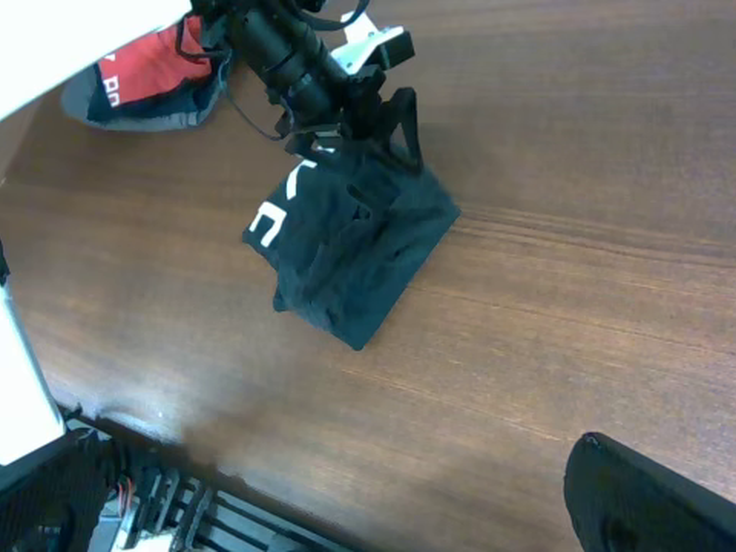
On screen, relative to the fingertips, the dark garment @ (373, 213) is higher.
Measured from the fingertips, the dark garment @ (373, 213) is 42.4 cm away.
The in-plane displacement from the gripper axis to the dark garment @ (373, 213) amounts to 3.5 cm to the right and 8.3 cm down.
